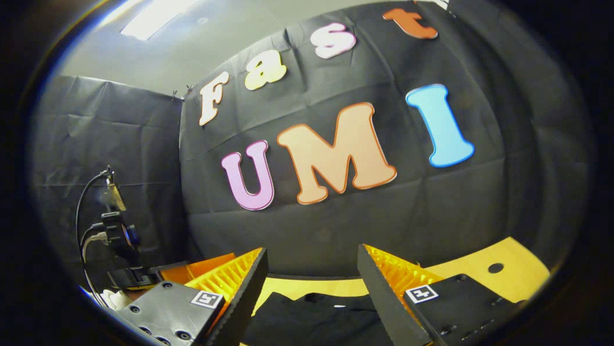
Query: Where along the depth axis is the spot at column 228, row 68, counting from the camera in cm? Answer in JSON.
Result: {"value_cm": 83.0}
Query: Is the spot at column 344, row 191 at a shallower depth than the garment at column 317, row 324? Answer in JSON.
Result: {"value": false}
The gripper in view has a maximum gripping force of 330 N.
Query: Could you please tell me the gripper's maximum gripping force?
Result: 330 N
Query: Quick one: depth of the spot at column 231, row 137 in cm? Answer in JSON.
Result: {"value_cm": 82.1}
Query: Quick one: depth of the spot at column 292, row 148 in cm? Answer in JSON.
Result: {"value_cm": 69.7}
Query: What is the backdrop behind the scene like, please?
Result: Dark, wrinkled sheeting
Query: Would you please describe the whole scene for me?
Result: A wide-angle view shows a gripper with two orange-yellow and black fingers over a yellowish surface with a piece of black fabric on it. Behind it, colourful letters spelling "Fast UMI" are attached to a dark, wrinkled backdrop. Some equipment with cables stands on the left, and a bright ceiling light is visible above.
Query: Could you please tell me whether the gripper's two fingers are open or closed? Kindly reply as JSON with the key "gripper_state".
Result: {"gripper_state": "open"}
